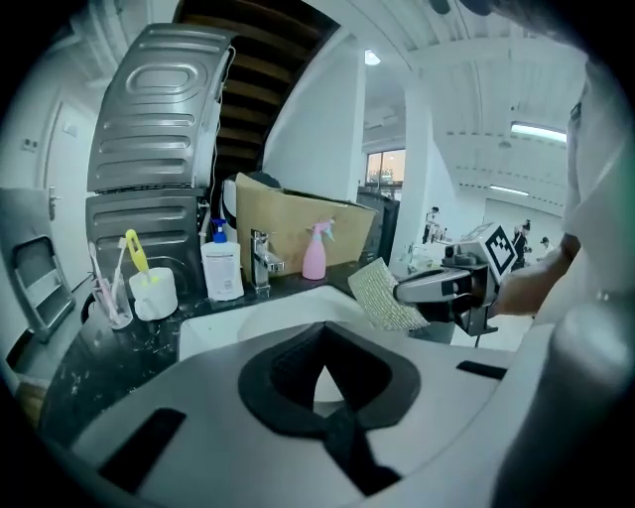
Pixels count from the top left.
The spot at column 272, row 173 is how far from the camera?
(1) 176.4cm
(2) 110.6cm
1
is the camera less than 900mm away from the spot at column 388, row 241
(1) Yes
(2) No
2
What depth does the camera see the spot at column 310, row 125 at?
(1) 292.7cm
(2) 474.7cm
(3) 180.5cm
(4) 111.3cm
4
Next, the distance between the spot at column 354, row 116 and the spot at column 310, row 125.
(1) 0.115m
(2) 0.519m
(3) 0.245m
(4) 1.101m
2
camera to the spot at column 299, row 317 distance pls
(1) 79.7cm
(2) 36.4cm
2
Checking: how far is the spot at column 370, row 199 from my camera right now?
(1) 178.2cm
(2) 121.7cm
2
